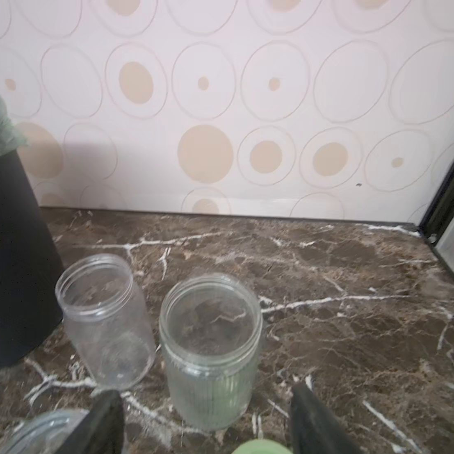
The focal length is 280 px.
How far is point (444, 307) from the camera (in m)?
0.365
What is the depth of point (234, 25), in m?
0.395
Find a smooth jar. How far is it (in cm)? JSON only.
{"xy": [220, 366], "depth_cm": 18.4}
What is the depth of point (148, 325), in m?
0.285
